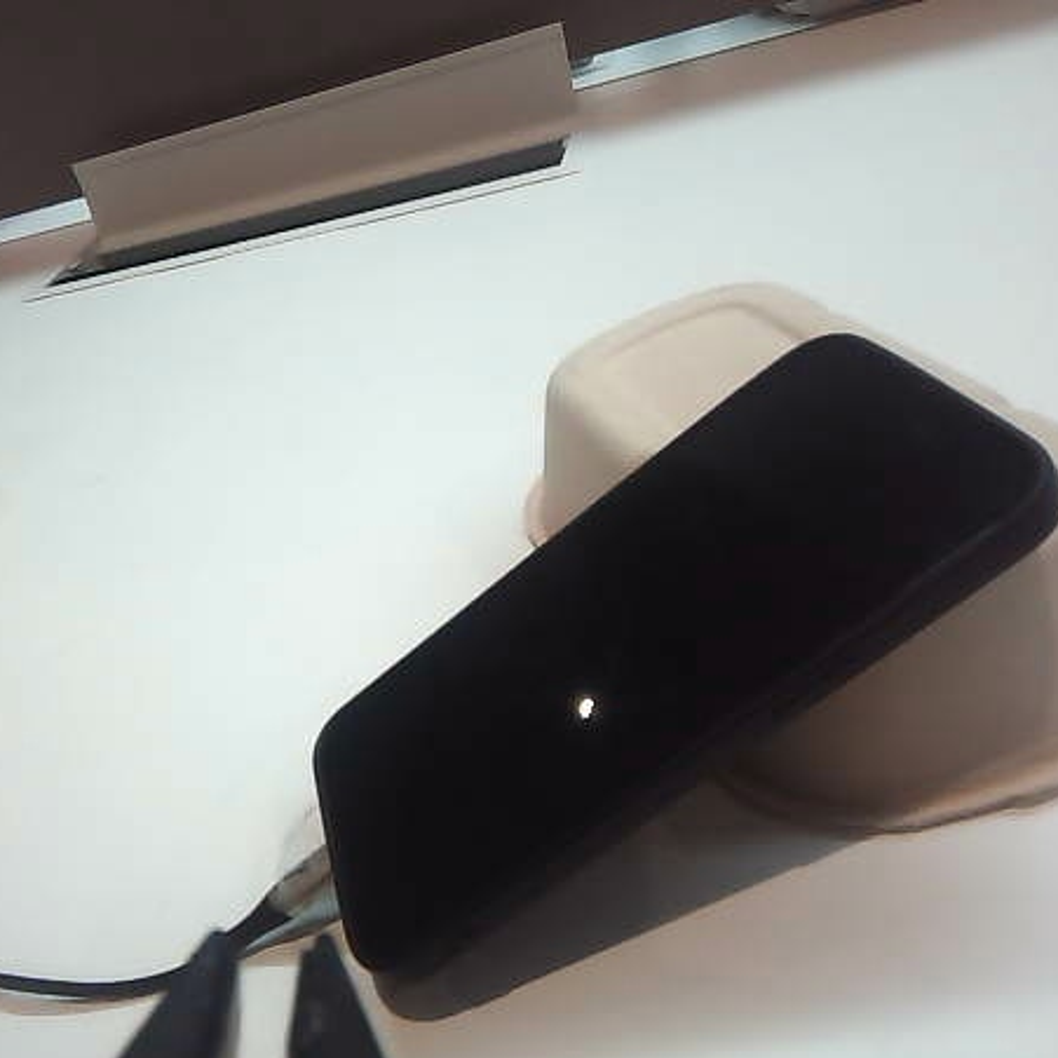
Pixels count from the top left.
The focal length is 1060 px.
> What's the physical length of the black phone (cm)? Reply in plain English.
around 16.0 centimetres
> Could you estimate how far the black phone is from the camera (cm)? Reply in plain English.
Approximately 20.9 centimetres.
